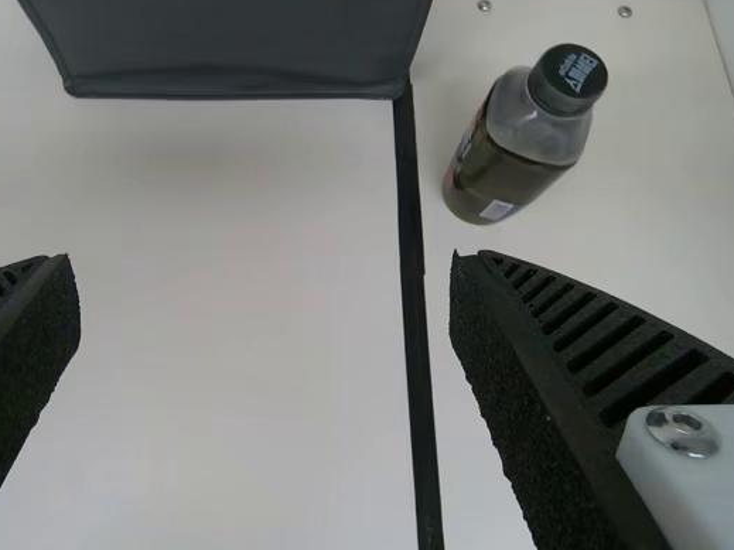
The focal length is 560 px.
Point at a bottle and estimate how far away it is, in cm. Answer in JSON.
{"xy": [526, 137], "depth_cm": 33.5}
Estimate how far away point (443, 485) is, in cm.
38.2
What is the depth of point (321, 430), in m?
0.392
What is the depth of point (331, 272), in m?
0.434
